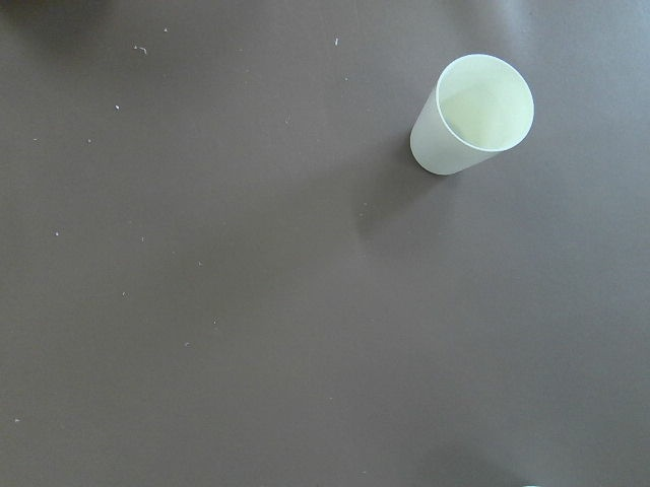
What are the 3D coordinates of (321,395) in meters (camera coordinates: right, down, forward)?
(-0.003, 0.115, 0.363)

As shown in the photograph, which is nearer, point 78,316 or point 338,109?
point 78,316

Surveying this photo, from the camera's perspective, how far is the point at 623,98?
468 mm

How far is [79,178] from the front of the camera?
36.1 centimetres

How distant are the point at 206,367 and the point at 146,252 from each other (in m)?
0.099

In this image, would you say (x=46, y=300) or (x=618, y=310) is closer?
(x=46, y=300)

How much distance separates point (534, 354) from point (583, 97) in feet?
0.837

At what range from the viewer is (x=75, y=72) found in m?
0.376

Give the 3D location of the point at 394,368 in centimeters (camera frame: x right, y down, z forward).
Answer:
(5.5, 9.8, 37.7)

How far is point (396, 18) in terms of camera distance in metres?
0.438

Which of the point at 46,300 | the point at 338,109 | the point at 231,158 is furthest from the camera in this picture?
the point at 338,109

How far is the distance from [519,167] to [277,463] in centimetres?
32.5

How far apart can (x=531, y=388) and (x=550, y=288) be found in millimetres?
88

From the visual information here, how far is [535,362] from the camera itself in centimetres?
39.9

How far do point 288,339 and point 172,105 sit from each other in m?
0.212

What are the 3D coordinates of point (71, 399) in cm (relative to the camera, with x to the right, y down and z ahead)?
(-17.9, 10.8, 33.2)

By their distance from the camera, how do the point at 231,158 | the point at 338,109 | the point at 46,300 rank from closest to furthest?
1. the point at 46,300
2. the point at 231,158
3. the point at 338,109

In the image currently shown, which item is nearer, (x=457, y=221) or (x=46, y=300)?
(x=46, y=300)

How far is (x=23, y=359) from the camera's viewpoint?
332mm

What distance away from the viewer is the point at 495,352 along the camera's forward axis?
0.394 metres

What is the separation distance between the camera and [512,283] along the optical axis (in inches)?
16.10

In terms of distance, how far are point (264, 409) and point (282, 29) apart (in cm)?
31.9

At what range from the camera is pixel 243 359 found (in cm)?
35.8
